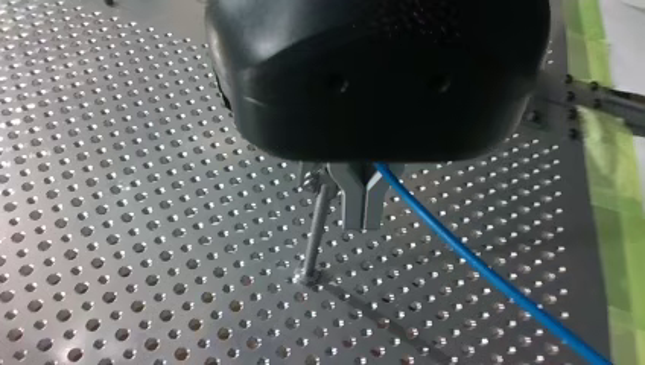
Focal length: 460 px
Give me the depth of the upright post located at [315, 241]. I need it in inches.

Maybe 11.7 inches.

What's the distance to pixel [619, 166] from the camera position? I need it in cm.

Its depth is about 44.7 centimetres.

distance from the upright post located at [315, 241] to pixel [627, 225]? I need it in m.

Just about 0.292 metres.

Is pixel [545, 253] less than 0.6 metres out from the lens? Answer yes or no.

yes

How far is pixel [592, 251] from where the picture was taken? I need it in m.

Around 0.385 metres.

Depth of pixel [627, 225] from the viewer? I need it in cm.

Its depth is about 40.7 centimetres.

